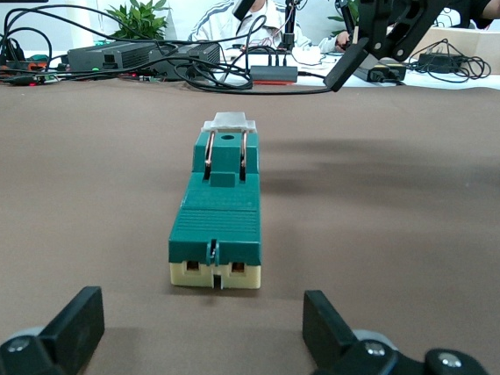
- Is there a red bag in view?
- No.
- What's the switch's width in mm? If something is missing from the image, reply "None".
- 43 millimeters.
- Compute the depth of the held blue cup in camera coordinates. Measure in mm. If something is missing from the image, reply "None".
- None
